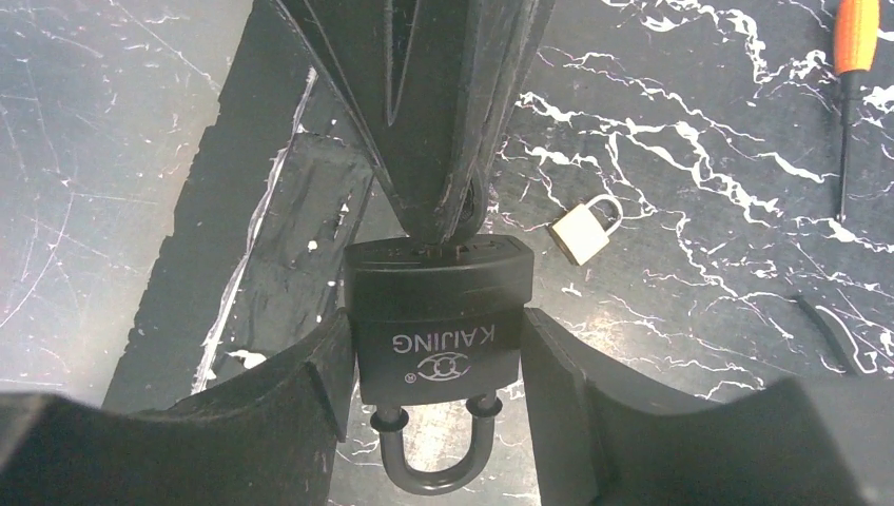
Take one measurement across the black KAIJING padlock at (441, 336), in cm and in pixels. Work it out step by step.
Physical span ≈ 4.8 cm
Opposite edges: (438, 245), (444, 401)
Apparent span = √((444 - 438)² + (401 - 245)²) = 156 px
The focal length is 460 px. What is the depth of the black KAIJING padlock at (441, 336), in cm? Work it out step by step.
Distance = focal length × physical span / apparent span = 460 × 4.8 / 156 = 14.2 cm
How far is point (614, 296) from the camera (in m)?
0.352
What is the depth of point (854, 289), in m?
0.381
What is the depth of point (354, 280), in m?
0.132
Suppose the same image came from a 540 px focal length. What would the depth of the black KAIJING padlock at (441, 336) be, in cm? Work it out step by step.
Distance = focal length × physical span / apparent span = 540 × 4.8 / 156 = 16.6 cm
